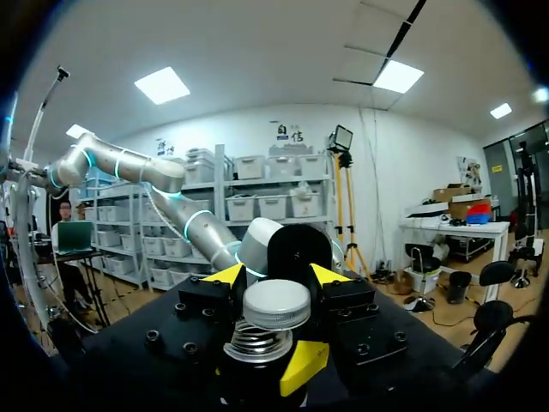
Locate the cap with one point.

[276, 302]

Are the camera and pixel [155, 116] less than 1 m apart? (Y/N)

N

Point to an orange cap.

No orange cap in view, so I can't say.

What's the camera depth reading for pixel [408, 202]? In meters, please. Answer in a sentence.

Seen from the camera, pixel [408, 202] lies at a depth of 2.00 m.

